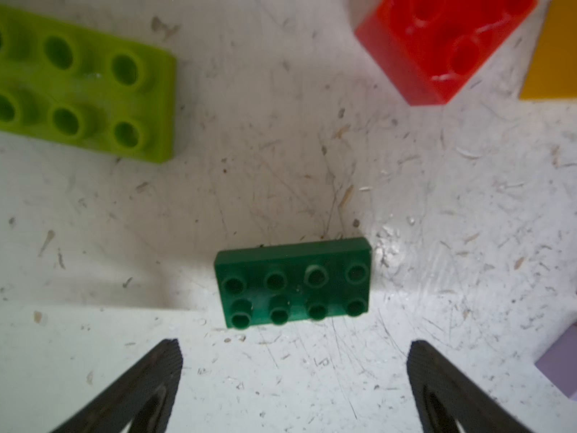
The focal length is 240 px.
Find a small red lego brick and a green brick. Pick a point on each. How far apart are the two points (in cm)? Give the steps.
Small red lego brick: at (429, 41), depth ≈ 6.4 cm
Green brick: at (285, 283), depth ≈ 9.5 cm
Gap in the image plane ≈ 7.9 cm
Depth gap = 9.5 − 6.4 = 3.1 cm
Total distance = √(gap in the image plane² + depth gap²) = √(7.9² + 3.1²) = 8.5 cm
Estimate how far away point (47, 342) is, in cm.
11.2
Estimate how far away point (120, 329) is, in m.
0.11
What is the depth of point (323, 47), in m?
0.08
